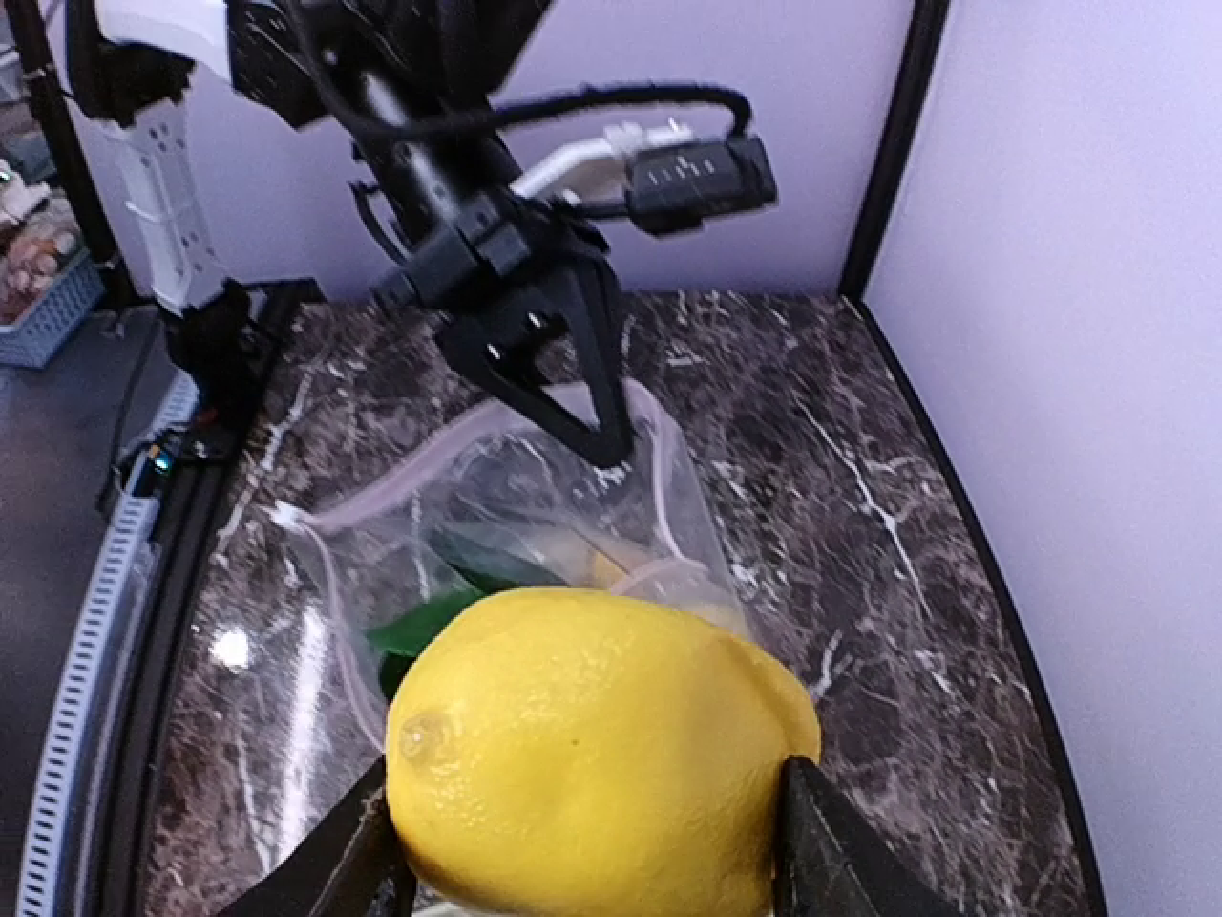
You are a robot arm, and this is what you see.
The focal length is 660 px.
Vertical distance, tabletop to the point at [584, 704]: 37 centimeters
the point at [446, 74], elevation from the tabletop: 38 centimeters
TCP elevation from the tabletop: 35 centimeters
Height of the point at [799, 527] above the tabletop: 0 centimeters
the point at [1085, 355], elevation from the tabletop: 20 centimeters
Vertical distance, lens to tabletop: 45 centimeters
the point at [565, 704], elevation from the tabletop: 37 centimeters
